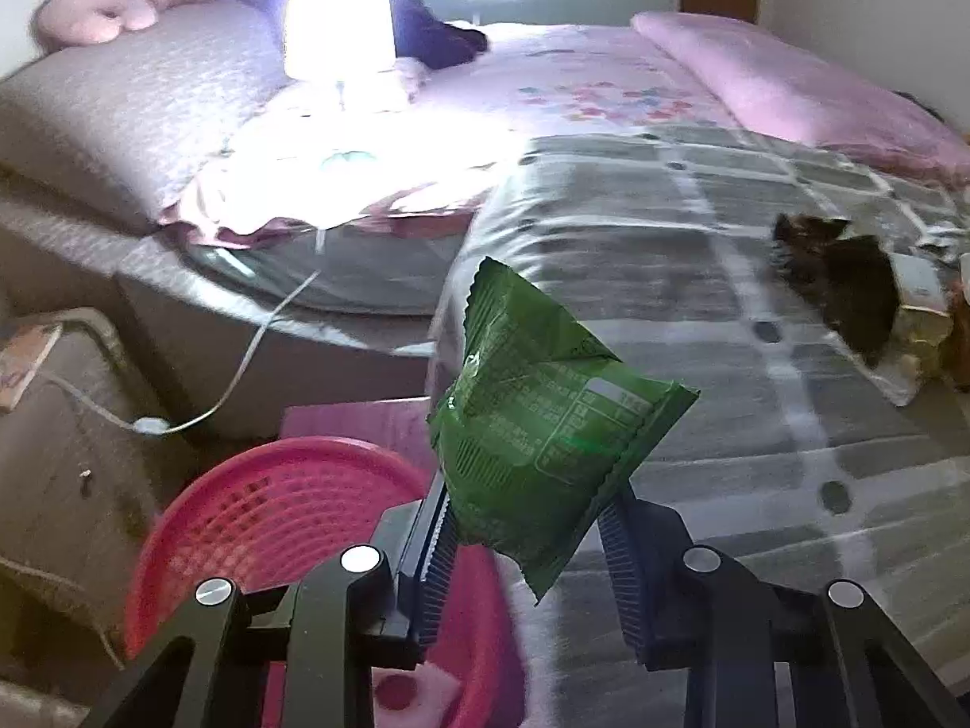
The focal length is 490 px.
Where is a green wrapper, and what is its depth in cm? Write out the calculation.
Location: (546, 424)
Edges: (458, 529), (588, 331)
Span in pixels = sqrt((588 - 458)^2 + (529 - 331)^2) = 237 px
Actual span ≈ 4.9 cm
Depth = focal length * actual span / span in pixels = 490 * 4.9 / 237 = 10.1 cm
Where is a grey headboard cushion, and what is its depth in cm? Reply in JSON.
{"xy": [175, 80], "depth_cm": 71.2}
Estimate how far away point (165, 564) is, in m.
0.206
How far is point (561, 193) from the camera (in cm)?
33.2
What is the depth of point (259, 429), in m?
0.841
